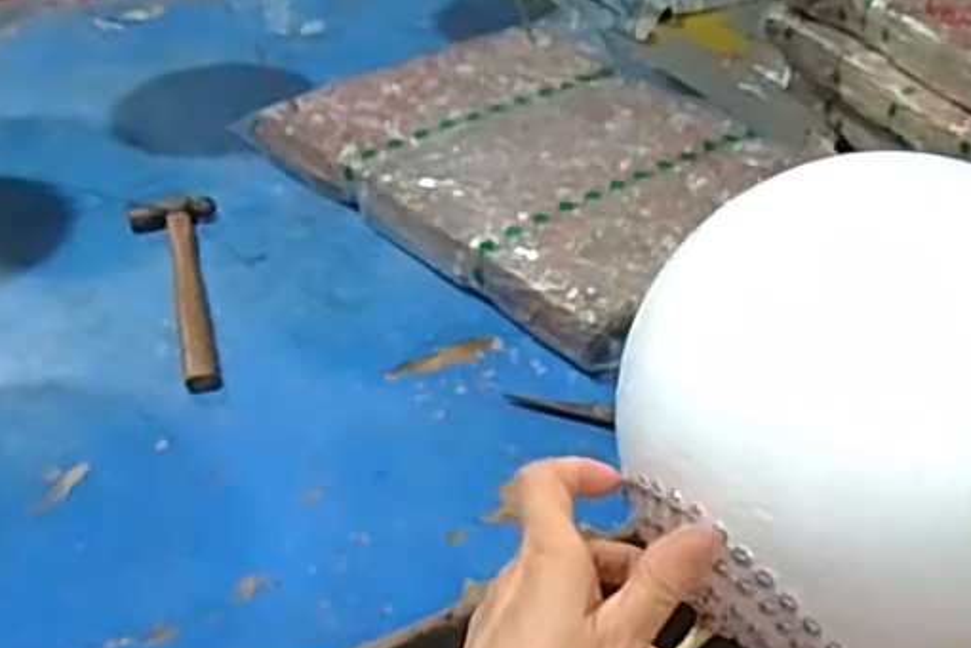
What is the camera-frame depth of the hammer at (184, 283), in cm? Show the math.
Edge pixels: (183, 195), (190, 392)
Actual size parallel to the image plane: about 16.9 cm
Apparent size = sqrt((190 - 183)^2 + (392 - 195)^2) = 197 px
Focal length: about 1120 px
Depth = focal length * actual size / apparent size = 1120 * 16.9 / 197 = 96.1 cm
